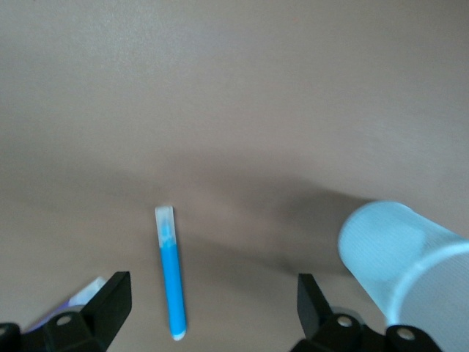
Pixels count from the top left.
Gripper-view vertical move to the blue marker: up
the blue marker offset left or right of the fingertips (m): 0.051 to the left
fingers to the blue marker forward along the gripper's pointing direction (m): 0.087
